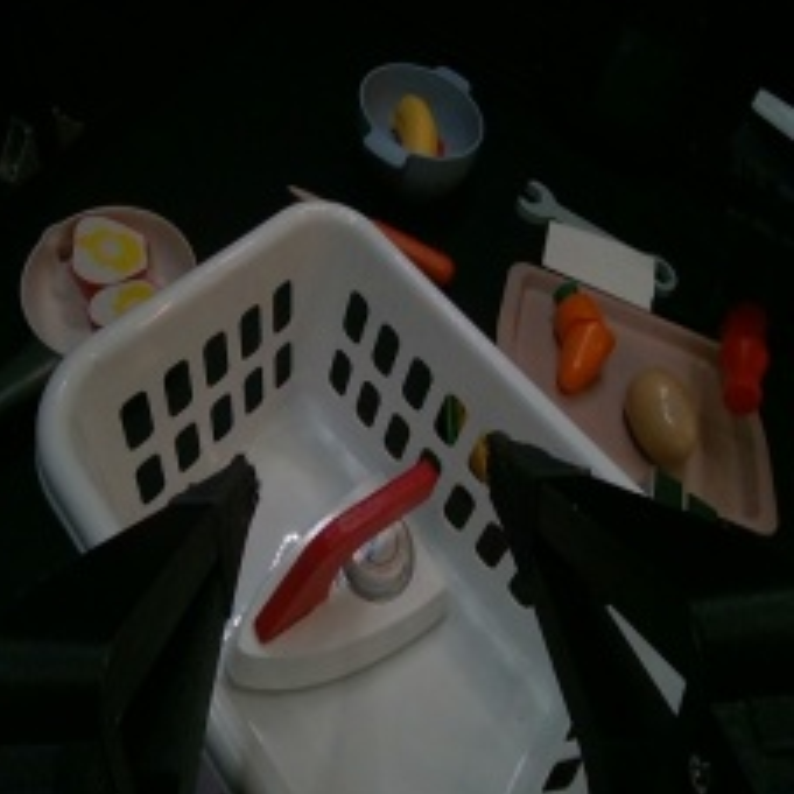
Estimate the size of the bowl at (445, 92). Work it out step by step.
True size ~ 12.4 cm
Edge pixels: (423, 68), (423, 197)
Apparent size = 197 - 68 = 129 px
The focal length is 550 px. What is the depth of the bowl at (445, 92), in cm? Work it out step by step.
Distance = focal length * true size / apparent size = 550 * 12.4 / 129 = 52.9 cm
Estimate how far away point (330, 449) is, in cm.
39.8
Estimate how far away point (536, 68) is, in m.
0.704
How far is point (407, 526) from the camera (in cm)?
33.2
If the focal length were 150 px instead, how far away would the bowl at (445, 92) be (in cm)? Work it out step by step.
Distance = focal length * true size / apparent size = 150 * 12.4 / 129 = 14.4 cm
